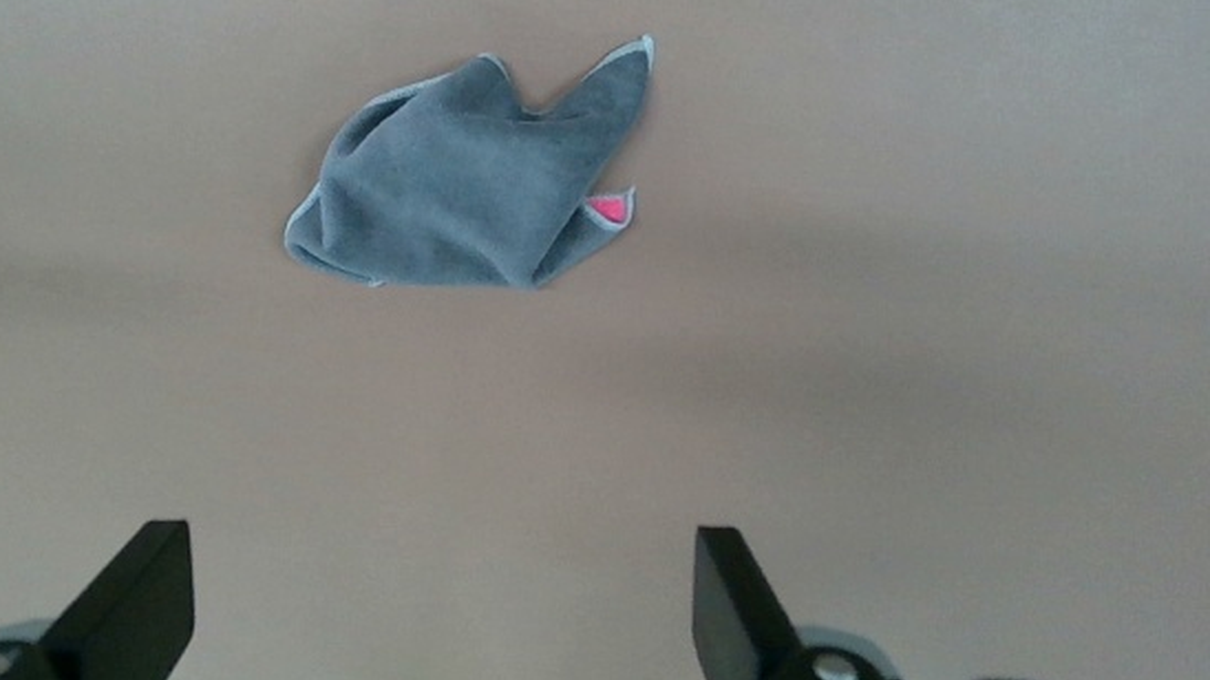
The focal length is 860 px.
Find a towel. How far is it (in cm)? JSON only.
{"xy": [451, 184], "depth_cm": 53.3}
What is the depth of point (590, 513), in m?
0.61
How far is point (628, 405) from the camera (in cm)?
58.8
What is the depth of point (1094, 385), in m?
0.58
